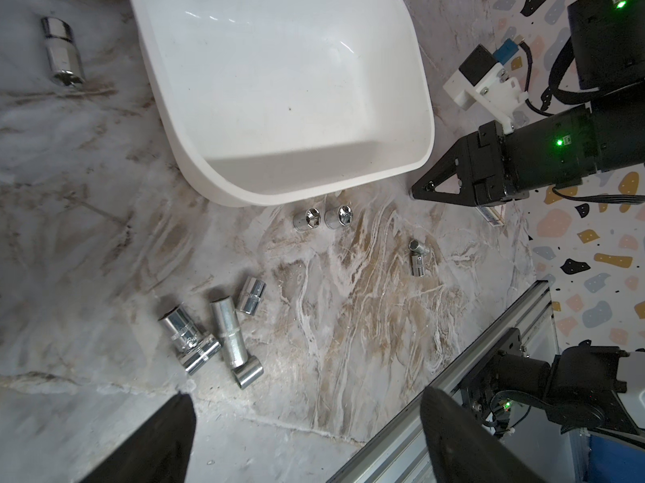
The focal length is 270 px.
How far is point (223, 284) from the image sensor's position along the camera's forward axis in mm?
204

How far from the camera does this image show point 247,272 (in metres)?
0.217

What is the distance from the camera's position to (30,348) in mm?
138

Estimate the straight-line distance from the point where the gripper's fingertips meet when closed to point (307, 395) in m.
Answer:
0.165

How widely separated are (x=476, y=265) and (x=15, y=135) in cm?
52.1

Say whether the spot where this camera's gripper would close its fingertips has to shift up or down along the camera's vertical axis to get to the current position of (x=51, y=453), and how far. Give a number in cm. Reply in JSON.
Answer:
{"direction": "down", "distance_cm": 5.6}

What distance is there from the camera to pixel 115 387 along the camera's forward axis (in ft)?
0.521

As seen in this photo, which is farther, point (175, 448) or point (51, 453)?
point (51, 453)

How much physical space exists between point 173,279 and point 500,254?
0.527 meters

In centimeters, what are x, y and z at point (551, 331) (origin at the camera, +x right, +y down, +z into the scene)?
(50.5, 18.6, 62.2)

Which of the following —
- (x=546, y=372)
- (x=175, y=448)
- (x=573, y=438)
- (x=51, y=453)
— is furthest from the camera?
(x=573, y=438)

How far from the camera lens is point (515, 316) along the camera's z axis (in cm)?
51.4

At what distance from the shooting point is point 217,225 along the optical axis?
206 millimetres

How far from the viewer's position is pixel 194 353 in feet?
0.573

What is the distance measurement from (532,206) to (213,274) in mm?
695

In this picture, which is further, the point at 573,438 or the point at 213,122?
the point at 573,438

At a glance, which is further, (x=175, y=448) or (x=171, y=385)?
(x=171, y=385)

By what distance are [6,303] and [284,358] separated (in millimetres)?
177

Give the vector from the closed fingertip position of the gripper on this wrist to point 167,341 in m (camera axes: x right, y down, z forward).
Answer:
(-0.101, 0.010, 0.084)

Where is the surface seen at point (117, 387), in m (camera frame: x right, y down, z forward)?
(-0.127, 0.085, 0.159)

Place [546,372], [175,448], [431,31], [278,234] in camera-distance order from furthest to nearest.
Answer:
[431,31]
[546,372]
[278,234]
[175,448]

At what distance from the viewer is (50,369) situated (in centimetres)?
14.2

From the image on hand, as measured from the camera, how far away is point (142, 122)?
0.182 meters

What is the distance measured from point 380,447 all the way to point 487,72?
1.220 ft

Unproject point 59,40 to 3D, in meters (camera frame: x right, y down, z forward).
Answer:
(-0.148, -0.106, 0.149)

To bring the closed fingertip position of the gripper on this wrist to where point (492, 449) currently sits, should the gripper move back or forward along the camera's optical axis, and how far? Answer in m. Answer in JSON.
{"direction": "back", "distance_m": 0.028}

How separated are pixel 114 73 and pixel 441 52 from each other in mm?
442
